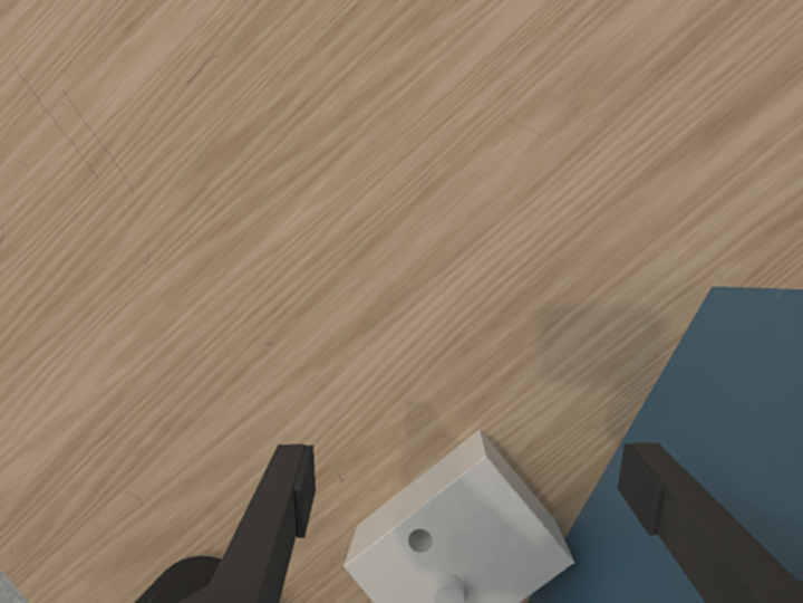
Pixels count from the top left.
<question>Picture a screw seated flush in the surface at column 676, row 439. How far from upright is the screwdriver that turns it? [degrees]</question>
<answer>Around 90 deg</answer>
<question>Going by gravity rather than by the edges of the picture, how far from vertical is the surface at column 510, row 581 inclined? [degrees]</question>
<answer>Around 90 deg</answer>
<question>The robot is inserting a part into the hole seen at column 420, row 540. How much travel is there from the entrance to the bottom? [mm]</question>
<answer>Around 10 millimetres</answer>
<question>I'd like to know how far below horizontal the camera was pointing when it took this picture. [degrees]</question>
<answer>Around 84 deg</answer>
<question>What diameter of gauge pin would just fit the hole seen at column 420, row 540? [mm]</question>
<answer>Around 9 millimetres</answer>
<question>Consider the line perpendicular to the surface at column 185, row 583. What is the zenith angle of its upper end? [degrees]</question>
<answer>Around 90 deg</answer>
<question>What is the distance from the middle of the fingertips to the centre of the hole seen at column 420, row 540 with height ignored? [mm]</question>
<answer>Around 52 millimetres</answer>
